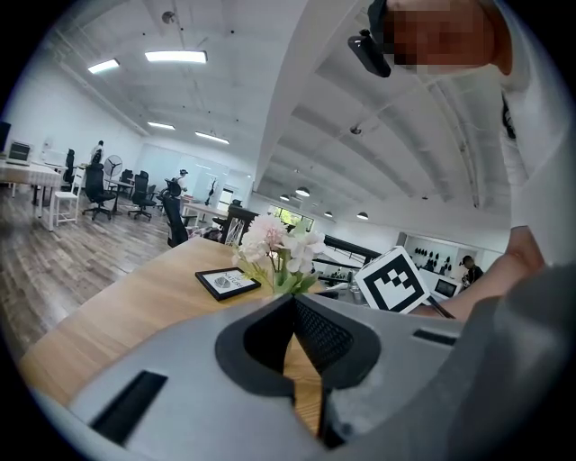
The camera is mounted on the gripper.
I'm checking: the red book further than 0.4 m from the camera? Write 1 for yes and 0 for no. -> Not in frame.
Report the point-to-point distance between pixel (382, 207) and pixel (239, 173). (in metres) -> 6.39 m.
Give a pixel on the flowers, and its distance along the optical axis in metres. -> (275, 242), 0.18 m
Distance of pixel (392, 148) relative to pixel (364, 178)? (in metres) -> 2.10 m.
